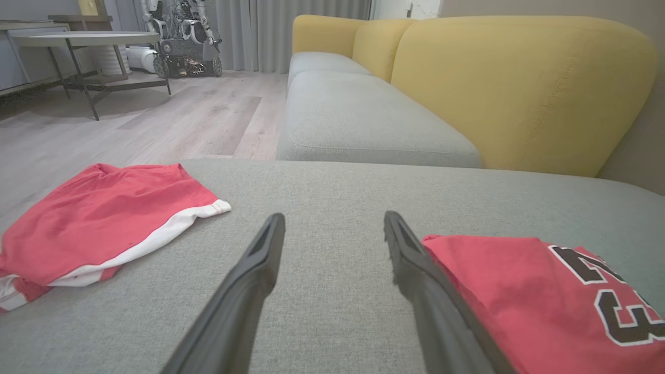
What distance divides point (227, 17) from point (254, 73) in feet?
2.33

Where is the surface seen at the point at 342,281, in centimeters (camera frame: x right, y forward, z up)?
(1.0, 24.3, -8.0)

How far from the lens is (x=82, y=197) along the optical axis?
297 millimetres

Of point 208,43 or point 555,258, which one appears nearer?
point 555,258

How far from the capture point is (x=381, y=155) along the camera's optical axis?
642 millimetres

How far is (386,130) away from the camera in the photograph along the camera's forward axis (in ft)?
2.28

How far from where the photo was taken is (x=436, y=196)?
377 millimetres

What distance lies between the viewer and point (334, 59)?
6.876ft

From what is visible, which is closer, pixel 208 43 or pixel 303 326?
pixel 303 326

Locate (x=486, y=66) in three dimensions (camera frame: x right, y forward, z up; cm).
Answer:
(46.8, 75.3, 40.0)

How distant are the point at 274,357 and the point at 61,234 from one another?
0.26 metres

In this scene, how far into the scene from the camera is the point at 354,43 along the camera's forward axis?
2538 mm

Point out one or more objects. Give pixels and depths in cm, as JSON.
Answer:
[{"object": "yellow backrest", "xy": [519, 89], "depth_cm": 63.3}, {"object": "shorts", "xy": [104, 217], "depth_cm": 28.4}, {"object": "garment", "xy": [519, 291], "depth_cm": 18.4}, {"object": "round side table", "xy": [82, 38], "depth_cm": 133.9}]

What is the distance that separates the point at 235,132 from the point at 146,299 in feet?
4.87

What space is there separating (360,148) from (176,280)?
1.642ft

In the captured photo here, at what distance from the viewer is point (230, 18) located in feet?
10.13

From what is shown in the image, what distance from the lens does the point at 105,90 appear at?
5.702 ft
